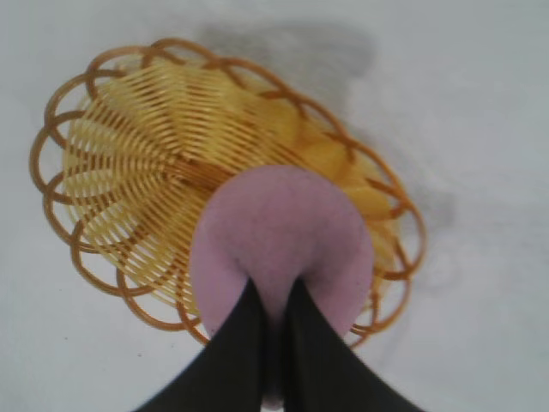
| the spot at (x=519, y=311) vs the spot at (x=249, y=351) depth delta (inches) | 6 |
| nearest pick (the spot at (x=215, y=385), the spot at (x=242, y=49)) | spot at (x=215, y=385) |
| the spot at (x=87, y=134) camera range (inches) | 9 |
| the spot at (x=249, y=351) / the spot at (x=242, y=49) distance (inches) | 6 |
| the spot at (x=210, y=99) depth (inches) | 8 |
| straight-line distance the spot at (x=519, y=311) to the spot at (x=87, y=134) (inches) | 9 |
